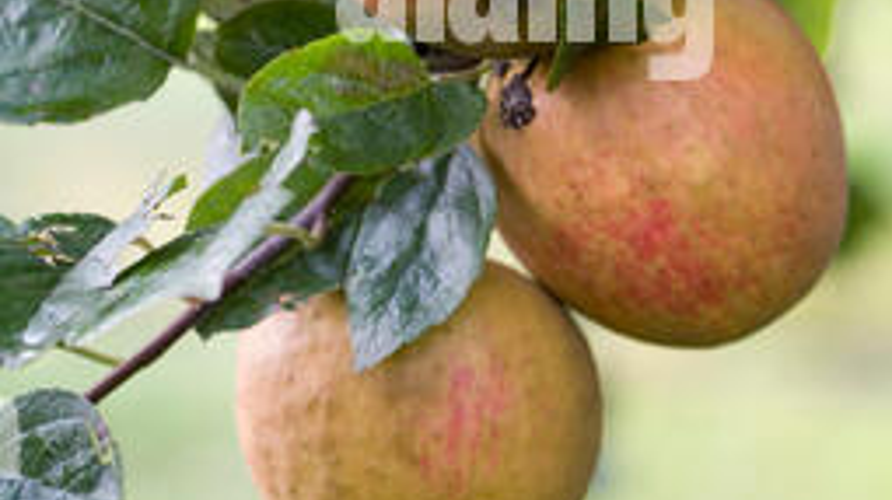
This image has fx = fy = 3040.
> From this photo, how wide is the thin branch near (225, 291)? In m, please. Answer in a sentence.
Side to side, the width of the thin branch near (225, 291) is about 0.003 m.
